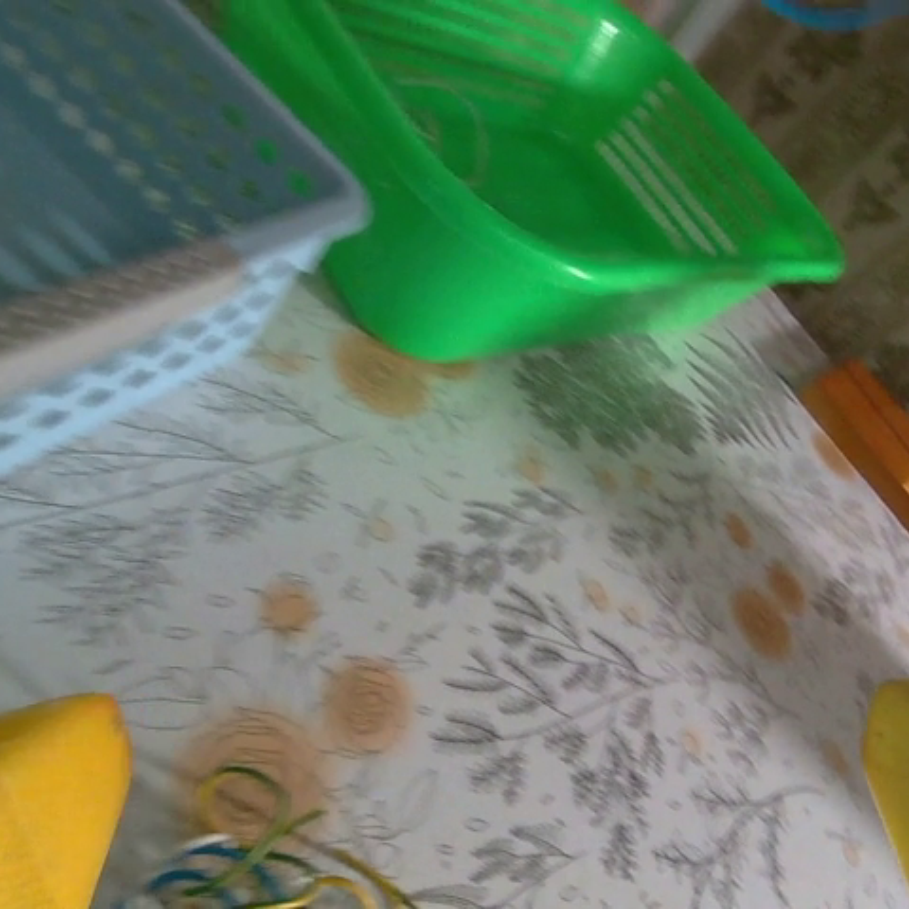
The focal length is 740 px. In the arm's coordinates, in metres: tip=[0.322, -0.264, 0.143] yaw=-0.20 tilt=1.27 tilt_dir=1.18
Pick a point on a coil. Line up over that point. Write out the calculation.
Coil: at (256, 868)
Going straight down, the gripper lands: below the picture
Offset right in the picture ~ 0.009 m
Offset up in the picture ~ 0.013 m
Picture right, in the arm's axes = (cos(yaw), sin(yaw)) = (cos(-0.20), sin(-0.20)) = (0.980, -0.199)
Picture up, in the arm's axes = (-sin(yaw), cos(yaw)) = (0.199, 0.980)
Move = offset right * picture right + offset up * picture up = 0.009 * (0.980, -0.199) + 0.013 * (0.199, 0.980) = (0.011, 0.011) m
Goal = tip + move = (0.322, -0.264) + (0.011, 0.011) = (0.333, -0.253) m
Length of the move = sqrt(0.011**2 + 0.011**2) = 0.016 m
Lined up before the move (within 0.02 m)? 0.016 < 0.02, so yes
